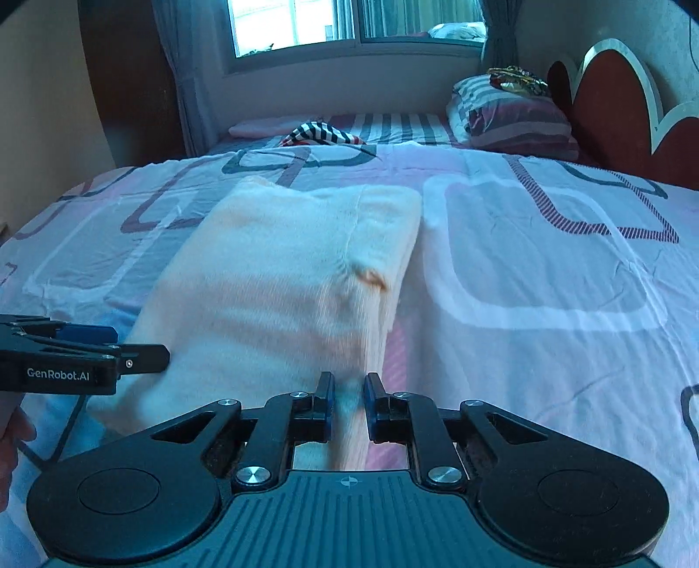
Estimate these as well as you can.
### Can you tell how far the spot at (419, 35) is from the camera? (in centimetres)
About 163.2 cm.

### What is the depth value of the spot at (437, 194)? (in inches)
I'd say 13.7 in.

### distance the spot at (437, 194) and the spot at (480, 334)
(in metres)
Roughly 0.203 m.

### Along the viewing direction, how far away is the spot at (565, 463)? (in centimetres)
Roughly 5.2 cm.

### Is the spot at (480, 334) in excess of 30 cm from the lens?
no

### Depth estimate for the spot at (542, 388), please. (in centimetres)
It's 17.2 cm away.

